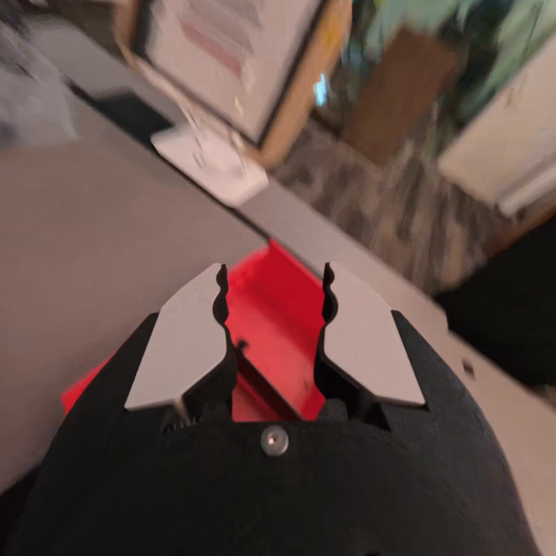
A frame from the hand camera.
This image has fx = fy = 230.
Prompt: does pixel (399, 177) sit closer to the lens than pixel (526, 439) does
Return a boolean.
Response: false

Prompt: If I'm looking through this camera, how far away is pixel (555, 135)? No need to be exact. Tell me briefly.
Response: The depth is 8 ft.

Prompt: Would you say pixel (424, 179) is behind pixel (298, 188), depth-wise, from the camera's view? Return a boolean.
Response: true

